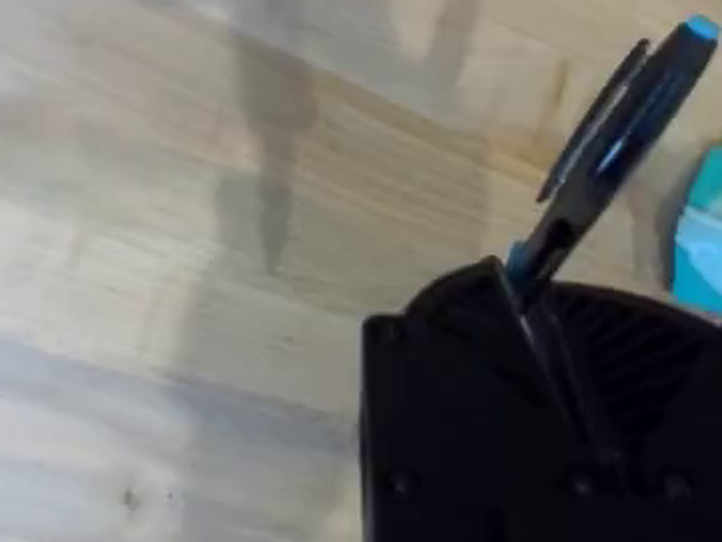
Give the depth of pixel column 484, row 85 relative to the camera. (in inches)
11.9 inches

what depth is pixel column 45, row 390 at
(in inches)
11.5 inches

What's the distance to pixel column 618, row 51 from the camera position? (in inches)
12.3 inches

